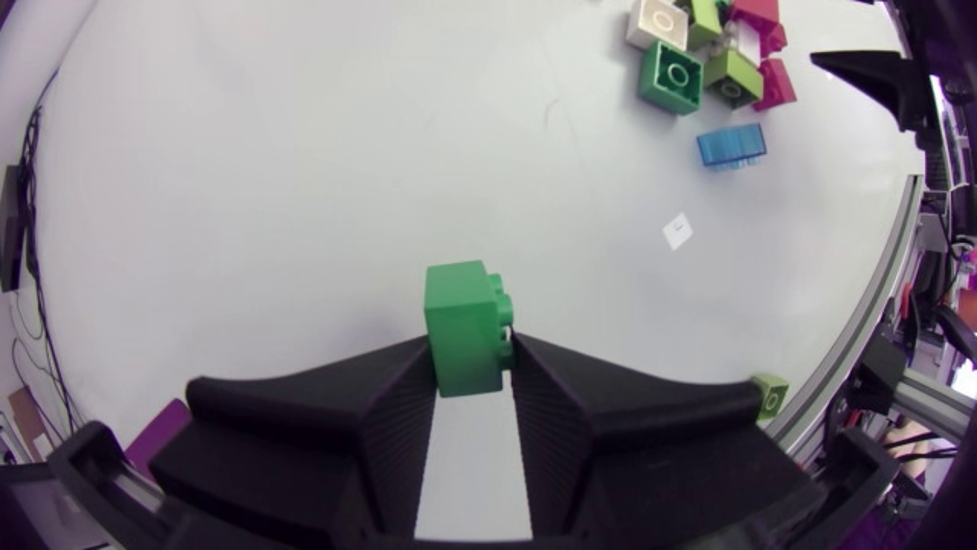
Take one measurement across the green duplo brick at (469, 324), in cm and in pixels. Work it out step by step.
True span ≈ 4.2 cm
Opposite edges: (462, 263), (478, 393)
Span in the image = √((478 - 462)² + (393 - 263)²) = 131 px
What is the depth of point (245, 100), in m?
0.167
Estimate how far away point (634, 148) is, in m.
0.172
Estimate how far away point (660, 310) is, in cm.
18.0
